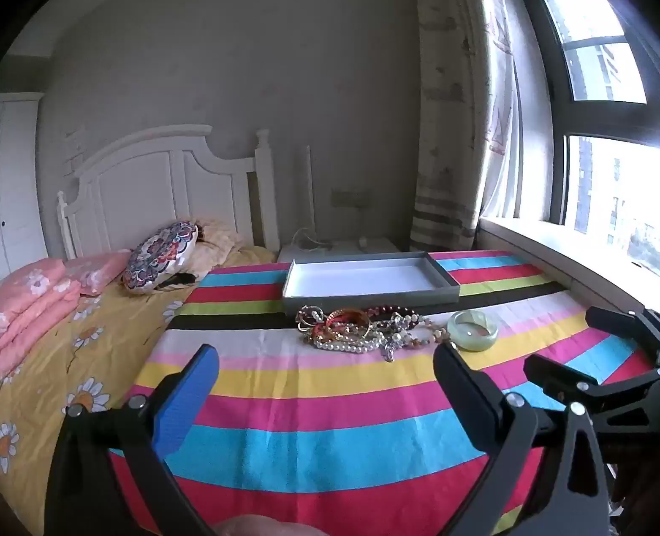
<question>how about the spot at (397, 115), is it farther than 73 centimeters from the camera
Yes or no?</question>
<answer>yes</answer>
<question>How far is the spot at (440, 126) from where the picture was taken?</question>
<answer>84.1 centimeters</answer>
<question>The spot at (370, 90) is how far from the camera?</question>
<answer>99.8 centimeters</answer>
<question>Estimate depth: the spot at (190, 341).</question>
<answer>33.8 centimeters</answer>
